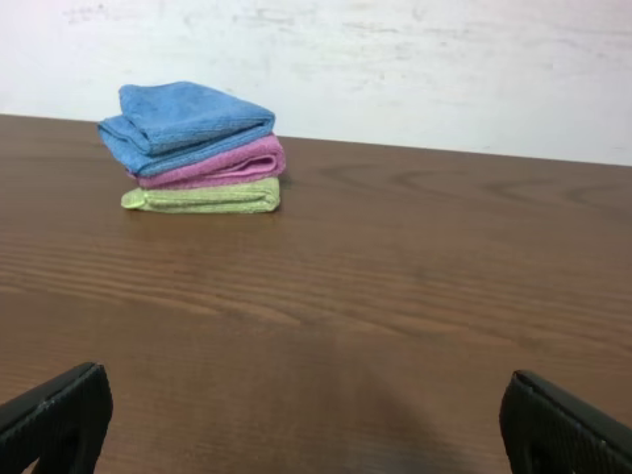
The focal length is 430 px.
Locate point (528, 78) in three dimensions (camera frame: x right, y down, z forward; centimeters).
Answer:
(28.1, -21.0, 57.1)

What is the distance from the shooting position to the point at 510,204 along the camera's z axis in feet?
1.580

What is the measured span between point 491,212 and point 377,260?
163mm

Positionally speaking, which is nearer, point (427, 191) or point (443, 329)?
point (443, 329)

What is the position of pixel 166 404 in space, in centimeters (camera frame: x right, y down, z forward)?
(-9.2, 10.4, 26.0)

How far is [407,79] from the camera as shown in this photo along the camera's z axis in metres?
0.587

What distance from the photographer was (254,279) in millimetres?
357

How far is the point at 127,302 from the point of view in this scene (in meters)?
0.328

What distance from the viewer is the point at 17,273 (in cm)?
34.8

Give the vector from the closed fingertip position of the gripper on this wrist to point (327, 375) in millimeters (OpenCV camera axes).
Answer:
(11, 58, 189)

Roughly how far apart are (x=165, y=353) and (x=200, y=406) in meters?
0.050

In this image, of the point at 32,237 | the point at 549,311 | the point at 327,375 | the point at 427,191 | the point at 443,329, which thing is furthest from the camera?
the point at 427,191

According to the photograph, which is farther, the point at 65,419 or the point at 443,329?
the point at 443,329

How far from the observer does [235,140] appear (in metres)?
0.433

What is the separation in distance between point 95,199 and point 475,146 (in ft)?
1.666

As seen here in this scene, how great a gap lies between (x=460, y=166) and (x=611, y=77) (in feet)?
0.754

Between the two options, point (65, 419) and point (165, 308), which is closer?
point (65, 419)

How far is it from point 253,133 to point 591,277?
34.5cm

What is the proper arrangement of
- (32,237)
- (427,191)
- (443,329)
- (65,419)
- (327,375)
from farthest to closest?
(427,191)
(32,237)
(443,329)
(327,375)
(65,419)

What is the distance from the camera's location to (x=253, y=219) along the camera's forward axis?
43.0cm

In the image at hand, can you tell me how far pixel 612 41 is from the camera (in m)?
0.540

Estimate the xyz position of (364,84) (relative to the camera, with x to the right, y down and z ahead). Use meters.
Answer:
(0.066, -0.211, 0.596)

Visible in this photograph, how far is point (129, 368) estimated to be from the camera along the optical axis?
0.280 m

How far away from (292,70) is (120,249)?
355 millimetres

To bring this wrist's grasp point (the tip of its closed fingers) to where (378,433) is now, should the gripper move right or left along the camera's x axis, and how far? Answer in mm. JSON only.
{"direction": "right", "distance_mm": 41}

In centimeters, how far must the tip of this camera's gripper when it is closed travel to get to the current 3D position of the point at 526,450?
4.8

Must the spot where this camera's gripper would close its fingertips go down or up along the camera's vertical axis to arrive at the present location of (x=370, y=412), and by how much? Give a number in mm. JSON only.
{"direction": "down", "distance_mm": 74}
